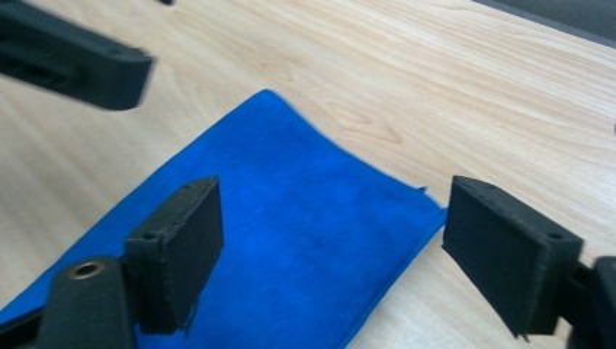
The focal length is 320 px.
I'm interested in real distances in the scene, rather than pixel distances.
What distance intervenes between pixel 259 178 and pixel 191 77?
11.8 centimetres

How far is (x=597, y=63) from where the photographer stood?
24.9cm

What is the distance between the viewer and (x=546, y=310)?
0.208 feet

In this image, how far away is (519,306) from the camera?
6.6 cm

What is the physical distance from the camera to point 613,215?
183 mm

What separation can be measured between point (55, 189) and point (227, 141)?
11.7 centimetres

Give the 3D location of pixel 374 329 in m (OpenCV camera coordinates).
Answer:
(0.034, 0.077, 0.157)

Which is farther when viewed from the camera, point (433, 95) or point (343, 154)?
point (433, 95)

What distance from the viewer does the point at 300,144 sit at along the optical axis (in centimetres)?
21.4

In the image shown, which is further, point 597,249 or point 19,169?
point 19,169

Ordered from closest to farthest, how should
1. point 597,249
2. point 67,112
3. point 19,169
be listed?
1. point 597,249
2. point 19,169
3. point 67,112

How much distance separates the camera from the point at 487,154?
8.18 inches

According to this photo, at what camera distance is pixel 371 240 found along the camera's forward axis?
0.584ft

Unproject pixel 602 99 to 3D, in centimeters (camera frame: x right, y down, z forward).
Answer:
(21.6, -5.5, 22.9)

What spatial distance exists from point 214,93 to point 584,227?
0.259m

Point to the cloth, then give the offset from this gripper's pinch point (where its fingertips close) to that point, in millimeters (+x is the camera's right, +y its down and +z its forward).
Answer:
[291,218], offset (-18, 17, 73)

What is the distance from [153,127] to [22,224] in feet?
0.323

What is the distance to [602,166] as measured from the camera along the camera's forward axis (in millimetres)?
200
